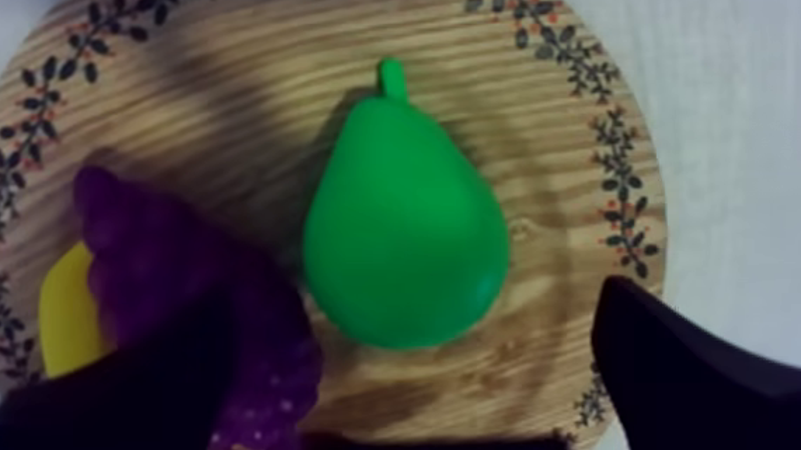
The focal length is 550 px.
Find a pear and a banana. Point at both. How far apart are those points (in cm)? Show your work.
Pear: at (406, 236), depth ≈ 16.5 cm
Banana: at (69, 307), depth ≈ 17.4 cm
Gap across the image ≈ 13.2 cm
Depth gap = 17.4 - 16.5 = 0.9 cm
Total distance = sqrt(gap across the image^2 + depth gap^2) = sqrt(13.2^2 + 0.9^2) = 13.2 cm
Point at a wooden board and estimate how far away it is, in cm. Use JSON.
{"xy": [291, 87], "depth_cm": 19.9}
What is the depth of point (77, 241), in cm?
19.1
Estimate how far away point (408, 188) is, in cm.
16.6
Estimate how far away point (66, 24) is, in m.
0.169
